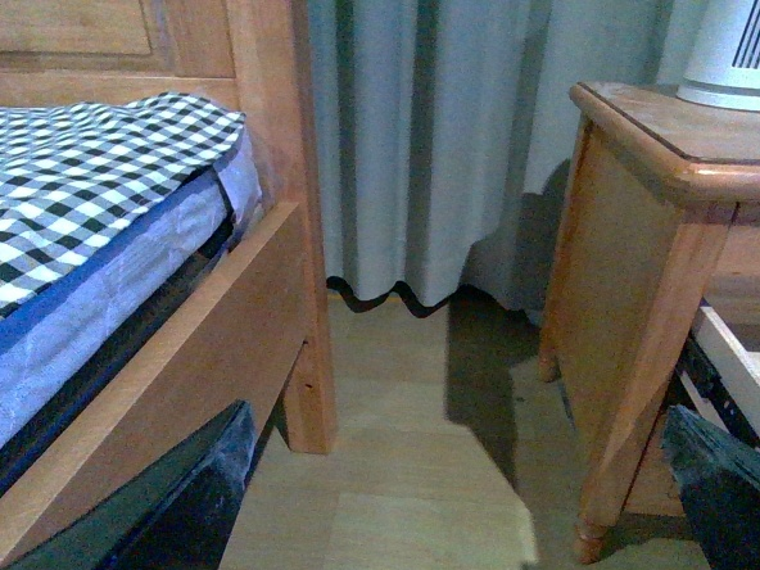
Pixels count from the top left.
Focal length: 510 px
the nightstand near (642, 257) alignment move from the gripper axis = 19.7 cm to the right, 11.2 cm down
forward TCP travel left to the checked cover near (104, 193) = 22.2 cm
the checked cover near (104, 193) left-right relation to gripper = Left
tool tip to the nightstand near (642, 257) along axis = 33.9 cm
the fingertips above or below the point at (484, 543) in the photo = Above
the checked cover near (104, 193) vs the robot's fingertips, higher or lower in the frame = Higher
